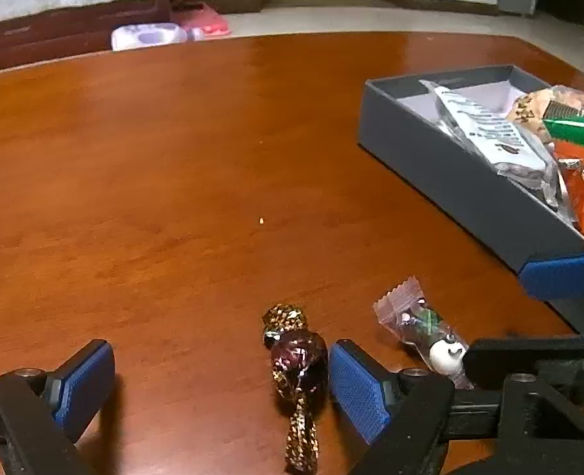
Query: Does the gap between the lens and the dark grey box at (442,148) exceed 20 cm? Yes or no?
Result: yes
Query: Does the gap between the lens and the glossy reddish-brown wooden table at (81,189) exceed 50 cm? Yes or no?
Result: no
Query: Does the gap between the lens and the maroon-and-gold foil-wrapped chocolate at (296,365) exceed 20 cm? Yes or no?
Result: no
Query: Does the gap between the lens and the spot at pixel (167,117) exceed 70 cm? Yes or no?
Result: no
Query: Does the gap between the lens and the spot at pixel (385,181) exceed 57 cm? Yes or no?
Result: no
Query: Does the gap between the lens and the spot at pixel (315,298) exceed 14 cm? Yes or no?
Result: yes
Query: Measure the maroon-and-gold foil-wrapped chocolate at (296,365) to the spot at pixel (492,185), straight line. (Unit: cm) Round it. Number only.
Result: 14
